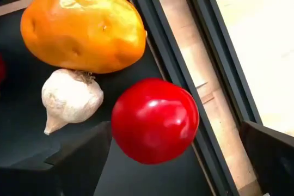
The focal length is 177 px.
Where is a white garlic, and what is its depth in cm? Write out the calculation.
Position in the image: (71, 97)
Endpoints: (44, 106), (98, 84)
Size in the image = √((98 − 44)² + (106 − 84)²) = 58 px
True size ≈ 4.6 cm
Depth = focal length × true size ÷ size in the image = 177 × 4.6 ÷ 58 = 14.0 cm
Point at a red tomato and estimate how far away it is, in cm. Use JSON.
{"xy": [155, 121], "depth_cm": 12.4}
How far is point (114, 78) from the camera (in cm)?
17.9
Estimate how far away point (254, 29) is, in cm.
19.8
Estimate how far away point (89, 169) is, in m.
0.080
